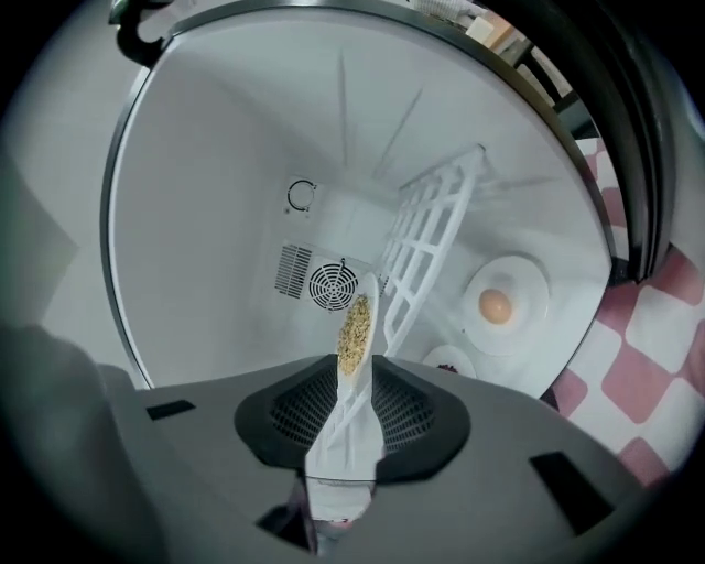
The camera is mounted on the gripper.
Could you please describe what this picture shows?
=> A gripper is holding a white dish of grain-like food inside an open white compartment that looks like a small fridge, with a white rack and an egg on a plate nearby.
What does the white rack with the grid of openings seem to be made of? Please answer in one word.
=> Plastic
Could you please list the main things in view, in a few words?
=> Gripper, dish of grains, white rack, egg, plates, round vent, checkered floor
Need depth of the egg plate @ x=502, y=306 from the camera. Answer in a sentence.
=> I'd say 7 inches.
